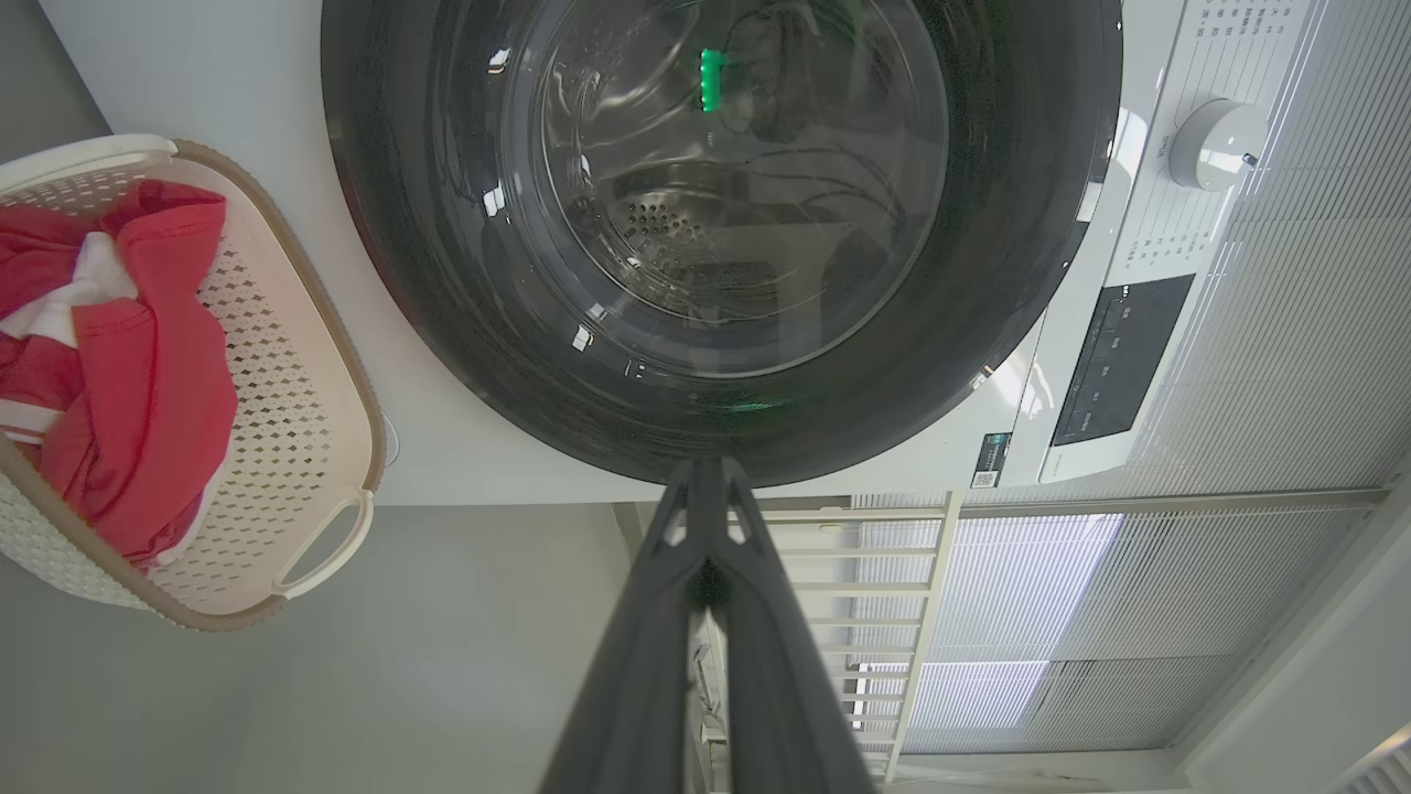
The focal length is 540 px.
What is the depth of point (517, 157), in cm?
38.1
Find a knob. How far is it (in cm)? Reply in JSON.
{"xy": [1214, 142], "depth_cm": 32.1}
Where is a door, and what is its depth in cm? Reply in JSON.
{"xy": [1036, 200], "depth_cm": 32.0}
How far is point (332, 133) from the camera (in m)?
0.323
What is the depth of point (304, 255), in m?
0.400
